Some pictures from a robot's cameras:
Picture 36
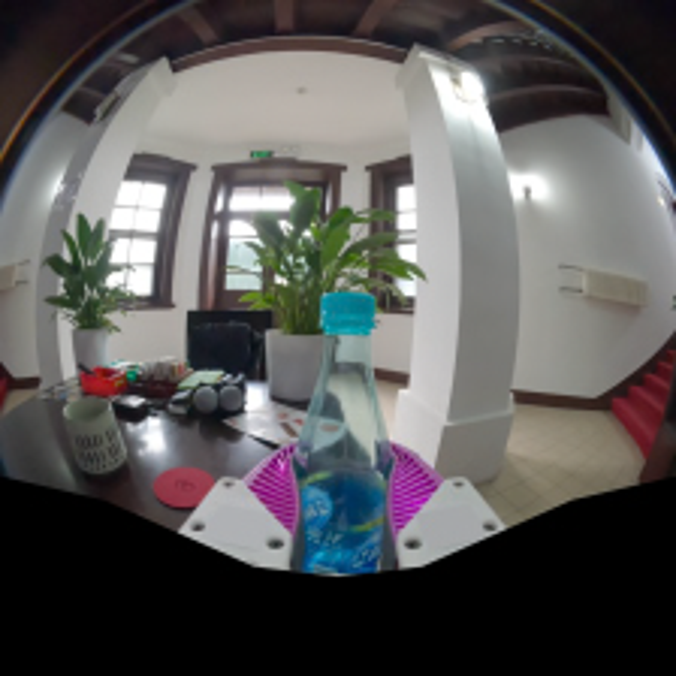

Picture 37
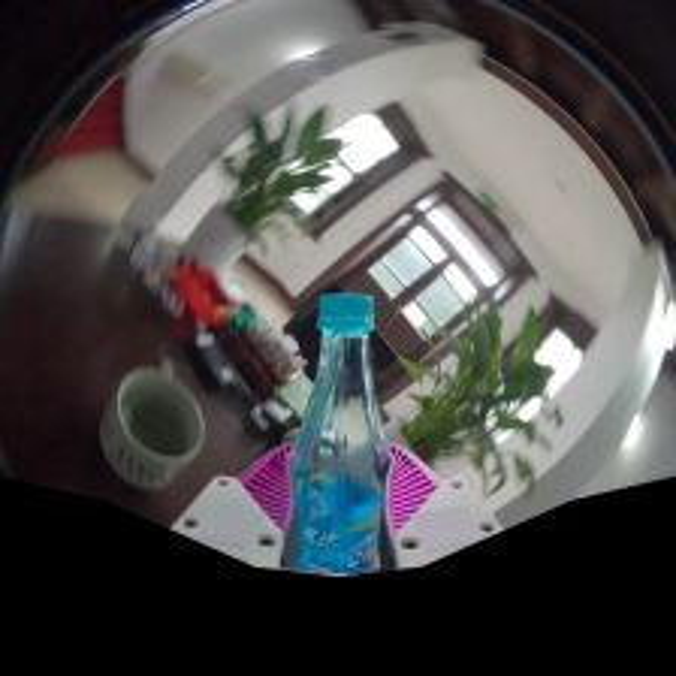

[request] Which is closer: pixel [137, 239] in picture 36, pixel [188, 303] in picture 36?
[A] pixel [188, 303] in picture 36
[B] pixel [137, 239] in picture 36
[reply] B
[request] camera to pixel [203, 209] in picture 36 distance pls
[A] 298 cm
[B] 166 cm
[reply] A
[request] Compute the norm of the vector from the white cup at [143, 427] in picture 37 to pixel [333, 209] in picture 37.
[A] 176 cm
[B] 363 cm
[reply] B
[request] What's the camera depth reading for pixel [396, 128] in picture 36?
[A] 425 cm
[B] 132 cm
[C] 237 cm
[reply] C
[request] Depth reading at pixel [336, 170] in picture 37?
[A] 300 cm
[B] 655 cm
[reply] A
